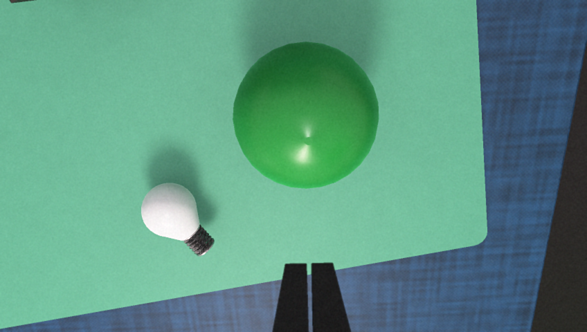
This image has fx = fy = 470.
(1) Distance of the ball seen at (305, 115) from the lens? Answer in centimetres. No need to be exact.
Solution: I'd say 19 cm.
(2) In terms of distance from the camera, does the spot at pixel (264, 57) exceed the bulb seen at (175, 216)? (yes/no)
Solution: No
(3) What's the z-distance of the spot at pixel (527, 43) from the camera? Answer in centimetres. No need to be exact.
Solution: Approximately 25 cm.
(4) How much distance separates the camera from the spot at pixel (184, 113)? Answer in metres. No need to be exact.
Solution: 0.26 m or so.
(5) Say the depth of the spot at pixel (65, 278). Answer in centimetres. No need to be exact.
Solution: 30 cm.
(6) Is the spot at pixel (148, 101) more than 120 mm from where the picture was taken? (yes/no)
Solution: Yes
